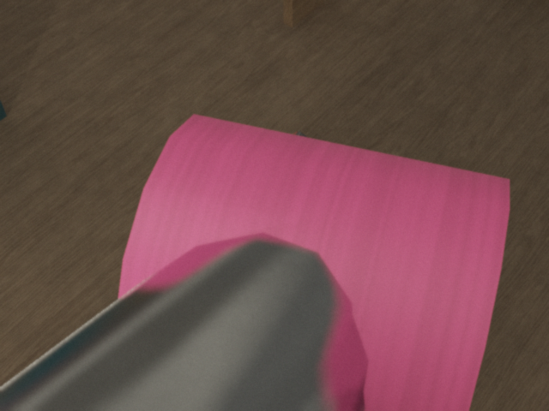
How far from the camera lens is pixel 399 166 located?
277 millimetres

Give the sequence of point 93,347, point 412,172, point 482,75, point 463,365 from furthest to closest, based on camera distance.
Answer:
point 482,75 > point 412,172 > point 463,365 > point 93,347

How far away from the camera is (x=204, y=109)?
6.824 ft

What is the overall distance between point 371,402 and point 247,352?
5.8 cm

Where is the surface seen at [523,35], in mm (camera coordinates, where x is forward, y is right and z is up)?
(2248, 702, 480)

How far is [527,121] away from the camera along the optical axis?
2042mm

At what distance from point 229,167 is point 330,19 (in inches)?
82.90

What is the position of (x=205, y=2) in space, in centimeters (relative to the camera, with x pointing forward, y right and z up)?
(235.2, -20.4, 59.8)

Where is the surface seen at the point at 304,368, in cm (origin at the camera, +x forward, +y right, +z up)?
(22.4, 0.8, -4.6)

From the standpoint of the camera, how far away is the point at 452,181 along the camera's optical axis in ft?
0.887

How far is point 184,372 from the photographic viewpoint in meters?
0.202

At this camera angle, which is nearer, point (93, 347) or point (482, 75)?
point (93, 347)

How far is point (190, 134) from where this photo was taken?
0.282 meters

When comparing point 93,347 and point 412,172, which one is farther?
point 412,172

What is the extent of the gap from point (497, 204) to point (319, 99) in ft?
6.102

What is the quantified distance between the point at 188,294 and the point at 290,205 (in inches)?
1.99

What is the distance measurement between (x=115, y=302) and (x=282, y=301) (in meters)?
0.053

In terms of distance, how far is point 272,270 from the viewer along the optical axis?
241mm

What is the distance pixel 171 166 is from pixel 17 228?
167.5 centimetres

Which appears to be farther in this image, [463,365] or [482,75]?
[482,75]

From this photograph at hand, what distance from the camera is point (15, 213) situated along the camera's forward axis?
1.873 metres

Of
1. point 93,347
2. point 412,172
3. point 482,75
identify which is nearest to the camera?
point 93,347

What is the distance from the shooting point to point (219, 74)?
2162 millimetres
